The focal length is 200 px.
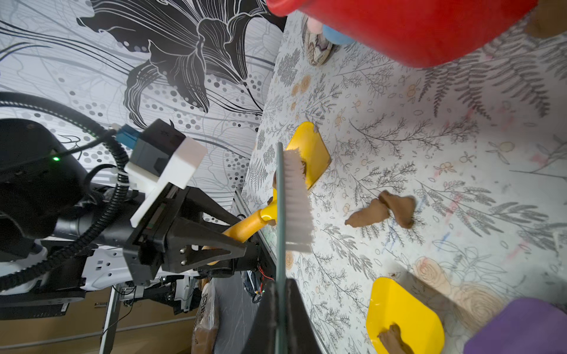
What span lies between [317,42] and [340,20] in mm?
220

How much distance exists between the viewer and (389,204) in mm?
237

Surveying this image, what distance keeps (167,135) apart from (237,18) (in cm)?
59.5

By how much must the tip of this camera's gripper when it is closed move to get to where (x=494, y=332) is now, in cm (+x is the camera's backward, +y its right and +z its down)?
(-4.8, 15.3, 5.4)

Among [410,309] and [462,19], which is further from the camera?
[410,309]

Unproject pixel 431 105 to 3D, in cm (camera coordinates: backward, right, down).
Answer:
(-21.8, 16.5, -7.4)

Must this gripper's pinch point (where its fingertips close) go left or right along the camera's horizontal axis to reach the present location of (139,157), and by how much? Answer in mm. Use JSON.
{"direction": "left", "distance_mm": 111}

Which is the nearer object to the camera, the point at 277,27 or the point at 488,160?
the point at 488,160

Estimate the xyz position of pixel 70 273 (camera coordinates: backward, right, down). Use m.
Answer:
(-0.359, -0.381, 0.163)

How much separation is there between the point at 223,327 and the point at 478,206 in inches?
29.39

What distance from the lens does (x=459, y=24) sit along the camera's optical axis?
16.4 cm

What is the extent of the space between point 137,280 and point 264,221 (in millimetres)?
134

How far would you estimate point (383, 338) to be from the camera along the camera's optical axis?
0.703 feet

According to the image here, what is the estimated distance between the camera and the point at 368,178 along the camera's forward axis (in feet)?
0.893

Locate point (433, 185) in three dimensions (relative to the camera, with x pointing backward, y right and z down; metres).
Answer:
(-0.204, 0.157, 0.008)

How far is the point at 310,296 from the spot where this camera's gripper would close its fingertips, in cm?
28.1

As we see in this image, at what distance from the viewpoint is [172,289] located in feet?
4.037

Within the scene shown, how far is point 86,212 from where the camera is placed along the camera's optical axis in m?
0.192

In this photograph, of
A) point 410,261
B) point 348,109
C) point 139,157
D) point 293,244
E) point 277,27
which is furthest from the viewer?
point 277,27

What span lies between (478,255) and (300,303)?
7.29 inches

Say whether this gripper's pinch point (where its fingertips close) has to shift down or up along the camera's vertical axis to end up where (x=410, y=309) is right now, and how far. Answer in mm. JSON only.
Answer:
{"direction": "down", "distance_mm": 69}

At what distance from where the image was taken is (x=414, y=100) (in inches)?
9.19

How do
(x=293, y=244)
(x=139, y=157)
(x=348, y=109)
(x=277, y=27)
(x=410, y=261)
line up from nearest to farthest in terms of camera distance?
1. (x=293, y=244)
2. (x=139, y=157)
3. (x=410, y=261)
4. (x=348, y=109)
5. (x=277, y=27)

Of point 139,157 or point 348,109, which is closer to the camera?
point 139,157

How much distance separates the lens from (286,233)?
0.349 feet

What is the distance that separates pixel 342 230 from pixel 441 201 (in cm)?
13.1

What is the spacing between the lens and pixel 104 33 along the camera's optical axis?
48.6cm
